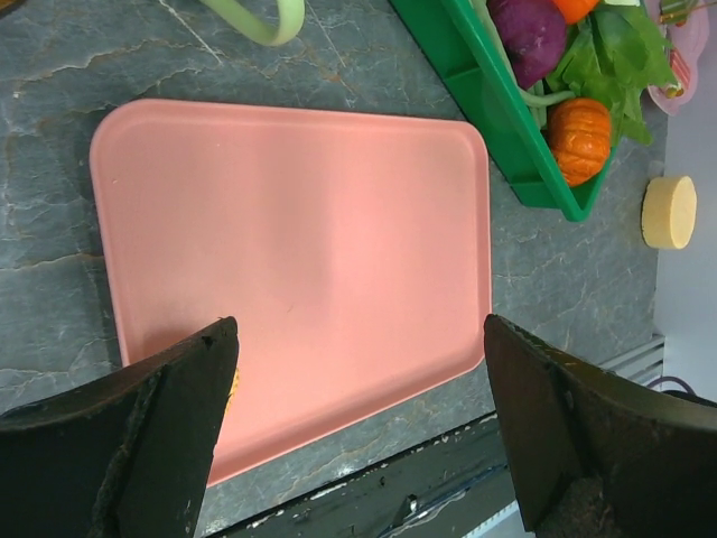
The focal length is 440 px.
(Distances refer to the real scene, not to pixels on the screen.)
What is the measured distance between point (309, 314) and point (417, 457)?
181 millimetres

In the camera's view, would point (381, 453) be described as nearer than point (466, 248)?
Yes

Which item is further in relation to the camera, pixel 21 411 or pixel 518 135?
pixel 518 135

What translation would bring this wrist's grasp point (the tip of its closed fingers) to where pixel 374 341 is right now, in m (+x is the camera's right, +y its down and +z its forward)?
(0.009, 0.036, 0.194)

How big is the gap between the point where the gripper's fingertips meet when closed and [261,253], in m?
0.148

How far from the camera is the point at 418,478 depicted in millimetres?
391

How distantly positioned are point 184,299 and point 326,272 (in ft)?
0.320

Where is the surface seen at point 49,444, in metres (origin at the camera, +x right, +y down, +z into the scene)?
(-0.045, 0.025, 0.062)

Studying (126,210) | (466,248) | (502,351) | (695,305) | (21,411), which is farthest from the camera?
(695,305)

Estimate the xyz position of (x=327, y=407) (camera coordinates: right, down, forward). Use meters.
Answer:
(-0.028, 0.100, 0.322)

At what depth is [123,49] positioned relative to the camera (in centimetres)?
22.4

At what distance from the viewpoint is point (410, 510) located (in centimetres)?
38.8

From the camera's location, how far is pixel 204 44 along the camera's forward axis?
0.248m

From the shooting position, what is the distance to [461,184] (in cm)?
38.7

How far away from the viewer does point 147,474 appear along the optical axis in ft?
0.290

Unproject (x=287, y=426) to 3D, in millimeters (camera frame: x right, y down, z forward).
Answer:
(-54, 108, 302)

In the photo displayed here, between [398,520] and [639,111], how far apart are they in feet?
1.489

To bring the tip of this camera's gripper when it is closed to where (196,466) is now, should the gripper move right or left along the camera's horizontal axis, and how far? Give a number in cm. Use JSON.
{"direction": "left", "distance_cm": 4.2}

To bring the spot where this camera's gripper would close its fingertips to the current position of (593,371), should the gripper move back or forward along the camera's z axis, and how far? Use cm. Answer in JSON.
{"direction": "back", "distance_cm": 5.4}

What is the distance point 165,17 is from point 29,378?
0.199 m

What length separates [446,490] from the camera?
41.8 cm

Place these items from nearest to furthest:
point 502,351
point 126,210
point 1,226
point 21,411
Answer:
point 21,411 → point 502,351 → point 1,226 → point 126,210

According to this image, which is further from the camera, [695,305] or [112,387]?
[695,305]

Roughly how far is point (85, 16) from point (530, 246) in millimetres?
418

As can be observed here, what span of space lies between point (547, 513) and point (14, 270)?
0.785ft

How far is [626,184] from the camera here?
0.605m

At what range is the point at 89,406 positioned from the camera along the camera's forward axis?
0.076 m
